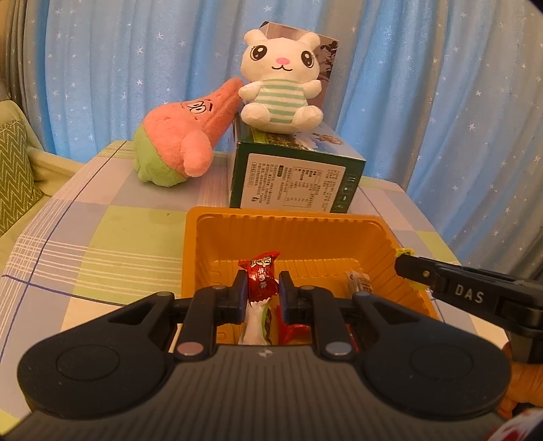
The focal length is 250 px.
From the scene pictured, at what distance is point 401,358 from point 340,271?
304 mm

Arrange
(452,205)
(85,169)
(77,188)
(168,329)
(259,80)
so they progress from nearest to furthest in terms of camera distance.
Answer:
(168,329) < (259,80) < (77,188) < (85,169) < (452,205)

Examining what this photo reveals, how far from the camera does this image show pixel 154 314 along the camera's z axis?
0.248 ft

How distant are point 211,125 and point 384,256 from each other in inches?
13.95

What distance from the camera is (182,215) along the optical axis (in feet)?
1.24

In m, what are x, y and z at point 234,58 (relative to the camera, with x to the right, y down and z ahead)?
(-0.085, -0.432, 0.604)

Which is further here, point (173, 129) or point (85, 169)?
point (85, 169)

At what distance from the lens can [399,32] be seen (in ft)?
1.60

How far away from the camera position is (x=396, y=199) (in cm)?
58.1

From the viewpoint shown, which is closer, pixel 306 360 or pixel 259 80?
pixel 306 360

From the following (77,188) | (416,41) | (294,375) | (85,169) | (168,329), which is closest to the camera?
(294,375)

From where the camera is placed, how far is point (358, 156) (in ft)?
1.25

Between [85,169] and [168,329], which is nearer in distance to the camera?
[168,329]

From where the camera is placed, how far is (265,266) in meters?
0.16

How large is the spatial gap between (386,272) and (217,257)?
225 millimetres

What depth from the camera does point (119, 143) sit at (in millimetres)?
538

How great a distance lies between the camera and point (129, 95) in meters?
0.68

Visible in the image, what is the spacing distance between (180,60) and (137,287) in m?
0.62

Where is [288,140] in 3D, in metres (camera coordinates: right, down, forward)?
(0.034, -0.109, 0.361)

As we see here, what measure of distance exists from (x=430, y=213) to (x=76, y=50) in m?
1.45

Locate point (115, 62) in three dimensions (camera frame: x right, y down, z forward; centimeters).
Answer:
(-50.2, -51.1, 62.5)

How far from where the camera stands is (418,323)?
6.4 centimetres

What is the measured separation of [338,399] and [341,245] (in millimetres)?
321
